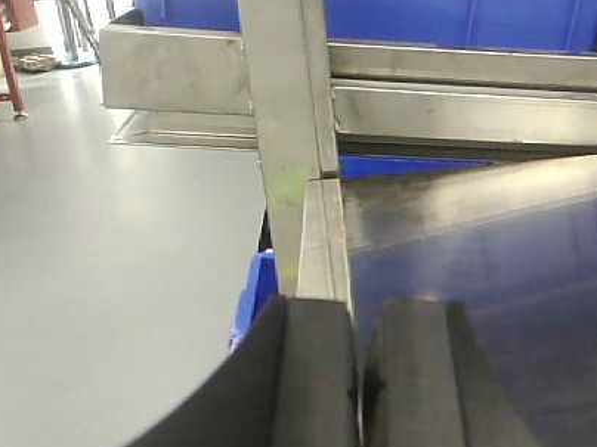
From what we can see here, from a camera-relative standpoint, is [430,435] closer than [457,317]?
Yes

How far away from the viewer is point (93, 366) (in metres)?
1.511

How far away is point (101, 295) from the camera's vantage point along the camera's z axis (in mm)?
1767

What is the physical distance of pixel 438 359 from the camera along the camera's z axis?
0.316 ft

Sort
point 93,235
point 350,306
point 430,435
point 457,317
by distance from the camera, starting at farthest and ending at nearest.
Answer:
point 93,235, point 350,306, point 457,317, point 430,435

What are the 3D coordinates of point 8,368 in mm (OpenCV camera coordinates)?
(-594, 296, 1574)

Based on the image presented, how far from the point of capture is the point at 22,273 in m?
1.905

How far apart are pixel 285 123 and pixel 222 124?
0.072 meters

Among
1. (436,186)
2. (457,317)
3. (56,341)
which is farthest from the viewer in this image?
(56,341)

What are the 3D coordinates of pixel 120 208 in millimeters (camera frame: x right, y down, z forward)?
(-539, -47, 2270)

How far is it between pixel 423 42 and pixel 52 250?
1565mm

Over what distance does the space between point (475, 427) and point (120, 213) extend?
222.7cm

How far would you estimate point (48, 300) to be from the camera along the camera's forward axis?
5.789ft

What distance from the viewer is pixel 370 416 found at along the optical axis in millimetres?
91

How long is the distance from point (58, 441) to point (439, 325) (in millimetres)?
1468

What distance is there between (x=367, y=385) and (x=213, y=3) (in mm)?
587

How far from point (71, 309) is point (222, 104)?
1232mm

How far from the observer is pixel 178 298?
1.723 metres

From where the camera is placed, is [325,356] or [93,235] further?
[93,235]

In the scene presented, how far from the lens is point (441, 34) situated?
670 mm

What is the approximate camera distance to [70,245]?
2.025 metres

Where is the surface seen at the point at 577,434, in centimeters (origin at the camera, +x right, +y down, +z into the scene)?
(11.3, 8.6, 29.8)
